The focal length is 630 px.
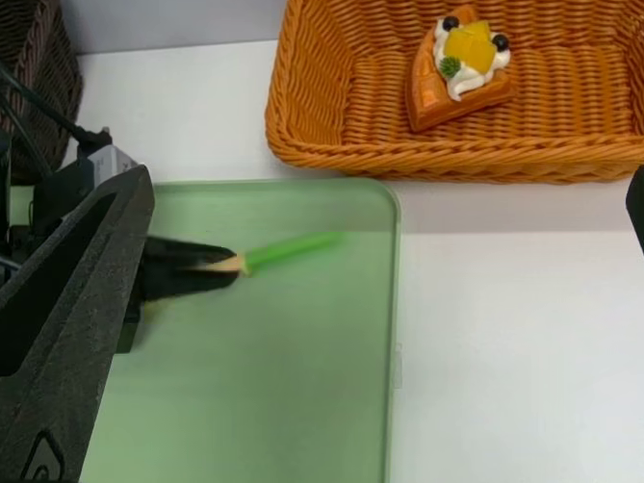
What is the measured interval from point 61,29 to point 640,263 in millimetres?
504

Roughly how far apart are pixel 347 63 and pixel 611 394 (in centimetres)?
32.9

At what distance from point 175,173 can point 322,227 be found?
0.147 meters

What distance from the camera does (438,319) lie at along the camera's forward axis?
43.3cm

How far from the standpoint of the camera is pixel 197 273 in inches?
17.85

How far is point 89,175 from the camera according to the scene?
359 mm

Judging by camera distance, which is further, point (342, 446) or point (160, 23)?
point (160, 23)

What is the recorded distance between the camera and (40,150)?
527 mm

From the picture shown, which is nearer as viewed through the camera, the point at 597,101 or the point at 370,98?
the point at 597,101

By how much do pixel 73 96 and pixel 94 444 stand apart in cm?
32.1

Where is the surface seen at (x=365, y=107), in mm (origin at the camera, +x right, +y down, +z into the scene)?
(36, -112, 517)

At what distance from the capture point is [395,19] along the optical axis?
0.518 m

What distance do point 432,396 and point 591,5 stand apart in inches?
12.81

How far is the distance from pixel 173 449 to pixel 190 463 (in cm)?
1.6

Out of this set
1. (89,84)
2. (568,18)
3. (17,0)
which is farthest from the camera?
(89,84)

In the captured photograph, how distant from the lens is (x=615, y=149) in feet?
1.202

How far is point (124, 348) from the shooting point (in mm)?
465

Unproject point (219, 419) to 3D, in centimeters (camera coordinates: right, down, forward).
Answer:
(-6.9, 12.1, 43.3)

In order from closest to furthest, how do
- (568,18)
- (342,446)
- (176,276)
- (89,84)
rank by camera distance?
(342,446) → (176,276) → (568,18) → (89,84)

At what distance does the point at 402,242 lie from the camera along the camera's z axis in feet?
1.522

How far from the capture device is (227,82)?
0.576 meters

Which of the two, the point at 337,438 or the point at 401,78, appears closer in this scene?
the point at 337,438

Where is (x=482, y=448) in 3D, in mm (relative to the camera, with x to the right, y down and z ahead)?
(100, 128, 390)
